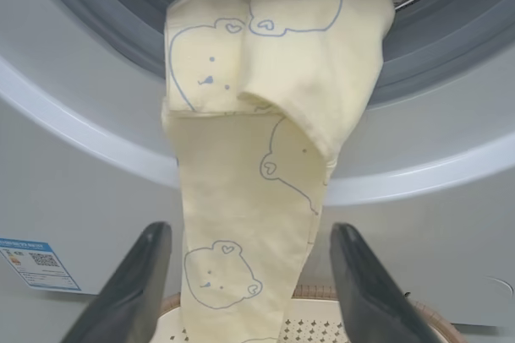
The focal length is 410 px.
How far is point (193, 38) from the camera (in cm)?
23.2
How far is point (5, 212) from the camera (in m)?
0.349
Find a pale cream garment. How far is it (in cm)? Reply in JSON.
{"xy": [279, 22], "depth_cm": 23.9}
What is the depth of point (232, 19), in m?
0.243
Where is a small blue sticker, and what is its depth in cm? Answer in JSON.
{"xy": [31, 257], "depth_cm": 41.0}
